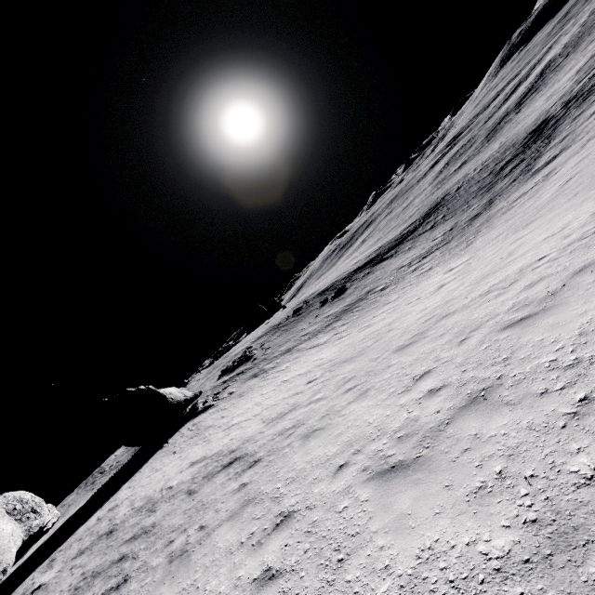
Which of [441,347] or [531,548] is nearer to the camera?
[531,548]

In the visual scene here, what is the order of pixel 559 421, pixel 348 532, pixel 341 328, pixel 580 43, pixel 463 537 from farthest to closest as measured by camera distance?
pixel 580 43, pixel 341 328, pixel 348 532, pixel 559 421, pixel 463 537

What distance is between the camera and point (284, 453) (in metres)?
8.45

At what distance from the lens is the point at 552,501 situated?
275cm

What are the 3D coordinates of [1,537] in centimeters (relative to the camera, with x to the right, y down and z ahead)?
(-1921, 1559, 1930)

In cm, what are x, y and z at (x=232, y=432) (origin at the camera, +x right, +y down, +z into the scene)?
(-326, 682, 1499)

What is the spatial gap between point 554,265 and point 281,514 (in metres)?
8.70

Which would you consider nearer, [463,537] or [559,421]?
[463,537]

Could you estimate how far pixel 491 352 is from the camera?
19.1 feet

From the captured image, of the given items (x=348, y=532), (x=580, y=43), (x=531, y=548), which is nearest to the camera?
(x=531, y=548)

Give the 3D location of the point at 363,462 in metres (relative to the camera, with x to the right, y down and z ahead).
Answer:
(1.20, 2.98, 5.37)

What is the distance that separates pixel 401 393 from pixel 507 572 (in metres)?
4.43

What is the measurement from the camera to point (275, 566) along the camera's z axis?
4.48 m

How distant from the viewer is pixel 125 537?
35.4 feet

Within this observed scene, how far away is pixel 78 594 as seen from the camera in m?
9.00

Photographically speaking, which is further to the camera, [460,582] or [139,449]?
[139,449]

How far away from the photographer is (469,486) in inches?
137

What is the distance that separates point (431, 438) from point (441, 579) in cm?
210

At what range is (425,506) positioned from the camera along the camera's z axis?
12.0 feet

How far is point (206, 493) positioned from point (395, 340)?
850 cm

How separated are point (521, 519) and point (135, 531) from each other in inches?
511

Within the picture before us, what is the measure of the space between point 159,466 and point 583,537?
824 inches

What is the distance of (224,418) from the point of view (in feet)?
63.4
